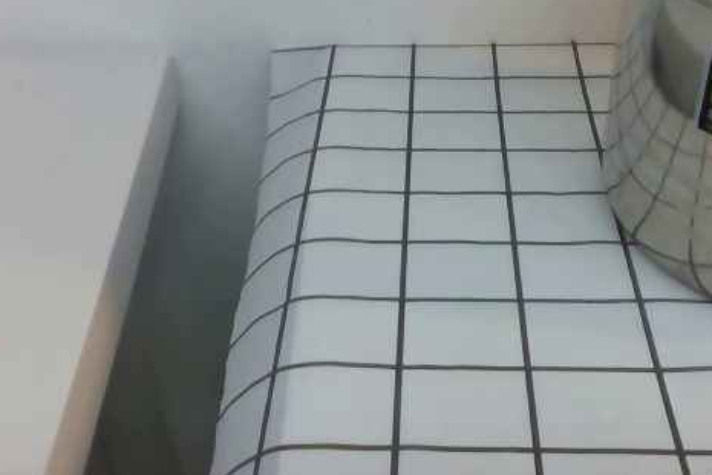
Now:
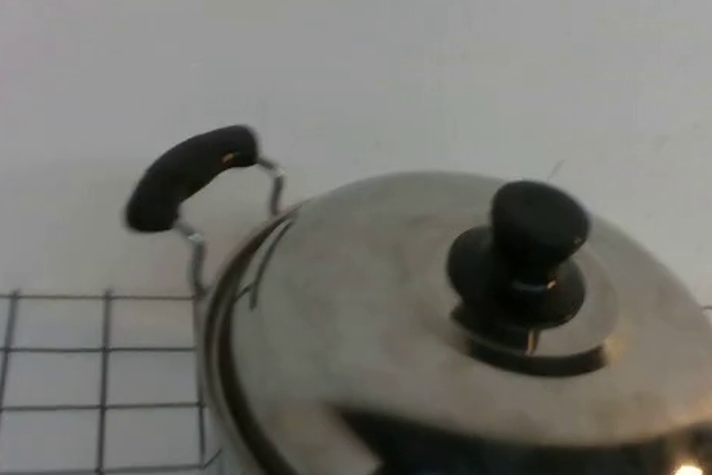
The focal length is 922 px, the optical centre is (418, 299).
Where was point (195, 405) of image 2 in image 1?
[580, 112]
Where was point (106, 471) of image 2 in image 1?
[508, 150]
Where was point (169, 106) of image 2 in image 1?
out of view
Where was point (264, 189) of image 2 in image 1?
out of view
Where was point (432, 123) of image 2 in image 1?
out of view
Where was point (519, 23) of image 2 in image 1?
out of view
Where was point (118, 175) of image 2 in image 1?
out of view
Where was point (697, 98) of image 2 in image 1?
out of view
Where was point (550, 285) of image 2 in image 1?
out of view
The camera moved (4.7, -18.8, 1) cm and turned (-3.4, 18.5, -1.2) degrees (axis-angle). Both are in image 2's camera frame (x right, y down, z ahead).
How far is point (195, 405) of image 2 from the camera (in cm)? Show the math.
Match in image 1: (580, 112)
Lens distortion: small
With the camera's turn undone = (580, 112) rotated by (3.4, -18.5, 1.2) degrees = (284, 55)
Disparity in y = 55 - 405 = -350 px
Pixels from centre = 55 - 299 = -244 px
Depth = (focal length × move down - pixels from centre × move ahead) / disparity = (922 × (-18.8) - (-244) × 1) / (-350) = (-17333.6 - (-244)) / (-350) = -17089.6 / (-350) = 48.8 cm
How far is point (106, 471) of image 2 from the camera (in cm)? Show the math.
Match in image 1: (508, 150)
Lens distortion: small
With the camera's turn undone = (508, 150) rotated by (3.4, -18.5, 1.2) degrees = (209, 88)
Disparity in y = 88 - 471 = -383 px
Pixels from centre = 88 - 299 = -211 px
Depth = (focal length × move down - pixels from centre × move ahead) / disparity = (922 × (-18.8) - (-211) × 1) / (-383) = (-17333.6 - (-211)) / (-383) = -17122.6 / (-383) = 44.7 cm
